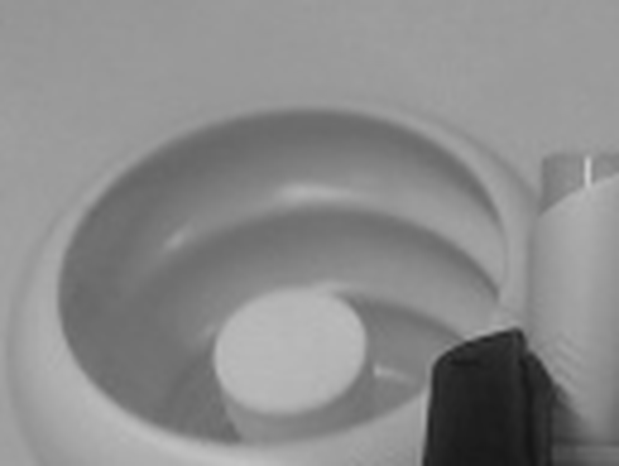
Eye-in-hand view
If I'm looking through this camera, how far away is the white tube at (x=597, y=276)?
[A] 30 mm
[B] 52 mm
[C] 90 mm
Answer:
[C]
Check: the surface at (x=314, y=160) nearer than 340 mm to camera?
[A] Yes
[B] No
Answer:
[A]
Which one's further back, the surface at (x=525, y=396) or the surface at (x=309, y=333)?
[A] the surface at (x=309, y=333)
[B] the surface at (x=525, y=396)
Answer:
[A]
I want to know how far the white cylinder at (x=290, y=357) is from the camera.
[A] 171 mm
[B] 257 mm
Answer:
[A]
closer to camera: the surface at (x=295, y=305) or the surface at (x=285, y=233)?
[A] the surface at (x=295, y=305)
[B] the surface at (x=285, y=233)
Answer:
[A]
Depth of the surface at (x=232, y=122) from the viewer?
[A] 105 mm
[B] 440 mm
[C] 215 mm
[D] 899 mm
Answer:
[C]
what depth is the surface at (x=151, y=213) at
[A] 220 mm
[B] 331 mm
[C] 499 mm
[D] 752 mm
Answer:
[A]
